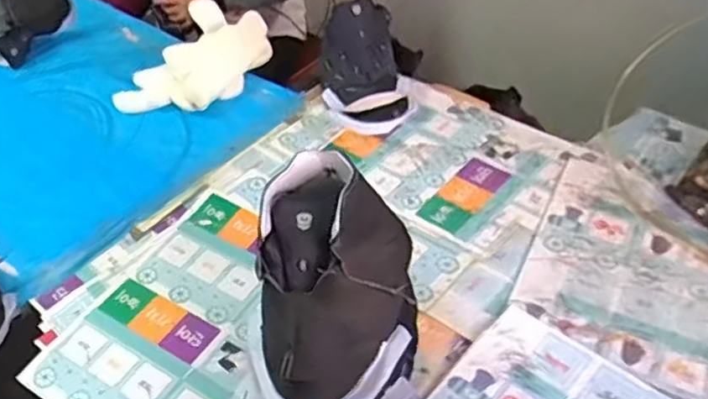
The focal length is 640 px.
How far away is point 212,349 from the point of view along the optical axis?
3.357 feet

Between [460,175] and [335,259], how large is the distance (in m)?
0.755

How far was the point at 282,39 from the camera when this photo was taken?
6.977 feet

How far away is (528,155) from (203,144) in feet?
2.310

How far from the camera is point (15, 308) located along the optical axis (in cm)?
105.7

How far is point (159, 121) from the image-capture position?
147.1cm

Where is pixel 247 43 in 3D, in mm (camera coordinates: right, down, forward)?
(-269, -380, 1592)

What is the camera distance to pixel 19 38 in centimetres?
162.8

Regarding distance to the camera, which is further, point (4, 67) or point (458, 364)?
point (4, 67)

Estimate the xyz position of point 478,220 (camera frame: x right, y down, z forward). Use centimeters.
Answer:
(23.4, 4.6, 131.9)

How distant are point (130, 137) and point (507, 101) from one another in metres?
1.098

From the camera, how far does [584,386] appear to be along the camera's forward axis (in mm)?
1047

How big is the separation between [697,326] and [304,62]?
135.5 cm

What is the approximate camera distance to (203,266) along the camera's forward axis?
3.787 feet

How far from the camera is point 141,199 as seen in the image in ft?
4.200

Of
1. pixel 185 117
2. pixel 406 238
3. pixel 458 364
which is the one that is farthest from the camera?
pixel 185 117

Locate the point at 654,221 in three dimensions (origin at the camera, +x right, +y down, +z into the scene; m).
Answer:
(0.565, 0.051, 1.366)

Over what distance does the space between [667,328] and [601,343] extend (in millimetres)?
135

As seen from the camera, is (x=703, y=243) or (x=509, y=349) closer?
(x=509, y=349)

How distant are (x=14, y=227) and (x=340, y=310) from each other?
0.856 metres

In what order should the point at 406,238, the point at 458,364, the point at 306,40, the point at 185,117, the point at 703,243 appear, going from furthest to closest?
1. the point at 306,40
2. the point at 185,117
3. the point at 703,243
4. the point at 458,364
5. the point at 406,238

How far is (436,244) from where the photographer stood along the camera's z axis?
125.6 cm

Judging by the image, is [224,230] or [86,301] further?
[224,230]
